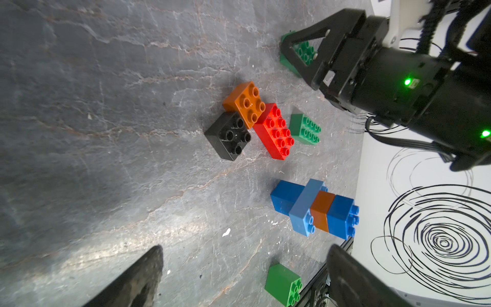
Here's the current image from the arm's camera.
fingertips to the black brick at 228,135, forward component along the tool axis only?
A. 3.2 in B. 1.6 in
A
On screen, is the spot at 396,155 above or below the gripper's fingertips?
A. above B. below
A
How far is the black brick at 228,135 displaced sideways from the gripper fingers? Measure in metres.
0.013 m to the left
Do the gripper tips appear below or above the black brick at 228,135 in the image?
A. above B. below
B
